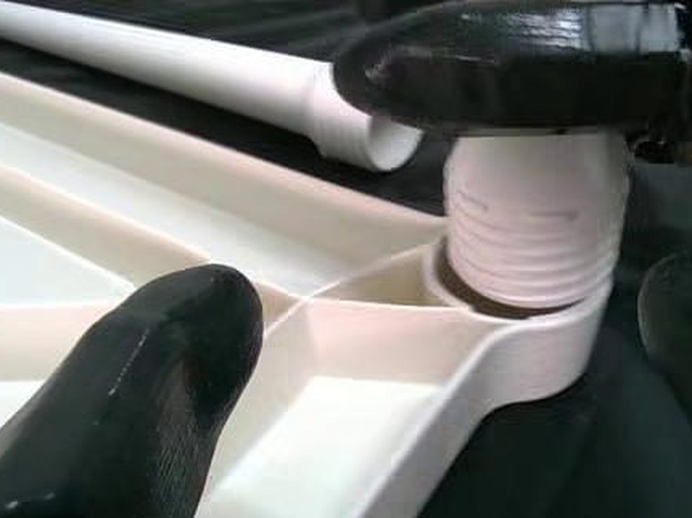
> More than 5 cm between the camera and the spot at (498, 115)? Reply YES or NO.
YES
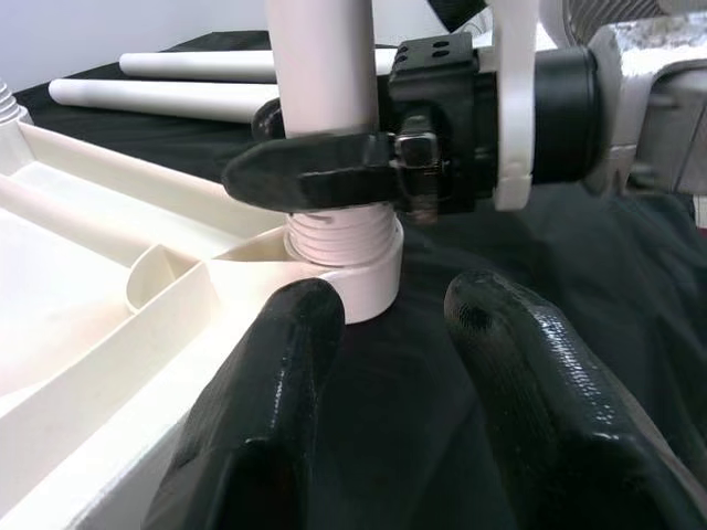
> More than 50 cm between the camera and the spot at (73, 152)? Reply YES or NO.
NO
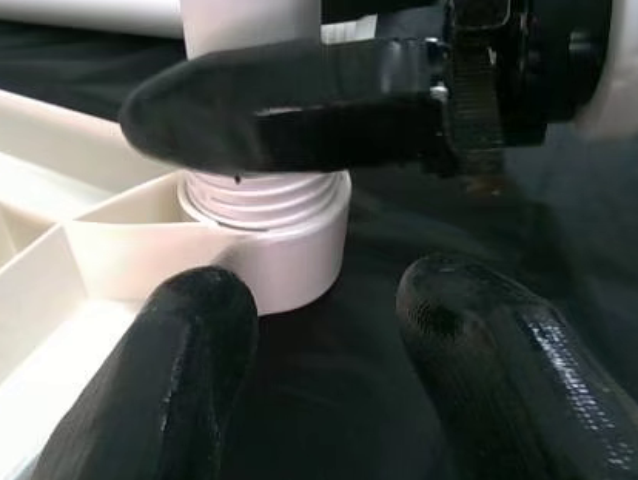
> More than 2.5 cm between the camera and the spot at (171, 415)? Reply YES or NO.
YES
